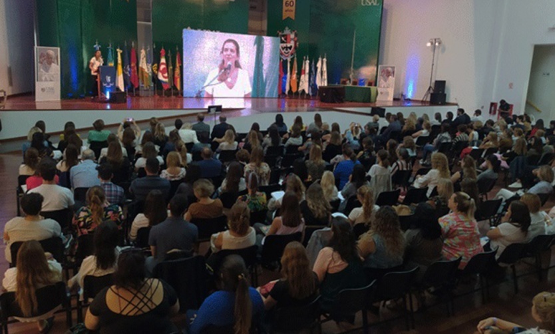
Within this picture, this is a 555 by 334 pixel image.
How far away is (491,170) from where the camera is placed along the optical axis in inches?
250

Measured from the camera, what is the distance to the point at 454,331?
3.73 meters

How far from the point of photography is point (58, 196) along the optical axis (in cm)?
437

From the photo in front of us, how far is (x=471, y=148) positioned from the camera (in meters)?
8.32

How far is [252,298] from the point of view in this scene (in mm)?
2676

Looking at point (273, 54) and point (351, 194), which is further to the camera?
point (273, 54)

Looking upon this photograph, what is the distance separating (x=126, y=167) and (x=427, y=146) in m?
6.03

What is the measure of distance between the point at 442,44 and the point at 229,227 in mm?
16924

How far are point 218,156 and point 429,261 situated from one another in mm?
4490

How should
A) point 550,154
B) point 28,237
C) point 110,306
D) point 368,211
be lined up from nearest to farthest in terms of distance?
point 110,306 → point 28,237 → point 368,211 → point 550,154

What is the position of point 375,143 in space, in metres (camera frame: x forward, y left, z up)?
(8.84, -1.95, 0.47)

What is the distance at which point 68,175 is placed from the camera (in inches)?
222

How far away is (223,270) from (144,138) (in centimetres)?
489

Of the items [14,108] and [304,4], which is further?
[304,4]

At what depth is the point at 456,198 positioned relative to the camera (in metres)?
3.92

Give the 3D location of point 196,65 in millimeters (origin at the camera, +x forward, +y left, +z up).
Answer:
(16078, 2929, 3677)

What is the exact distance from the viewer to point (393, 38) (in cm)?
2022

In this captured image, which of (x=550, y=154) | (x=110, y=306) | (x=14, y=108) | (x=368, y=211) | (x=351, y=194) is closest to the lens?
(x=110, y=306)

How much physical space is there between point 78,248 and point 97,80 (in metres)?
11.9

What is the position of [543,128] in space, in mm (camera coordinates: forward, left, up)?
(10773, -6454, 945)

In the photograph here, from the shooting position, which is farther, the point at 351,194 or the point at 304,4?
the point at 304,4

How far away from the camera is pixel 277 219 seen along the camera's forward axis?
13.0 ft

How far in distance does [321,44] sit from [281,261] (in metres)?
18.1
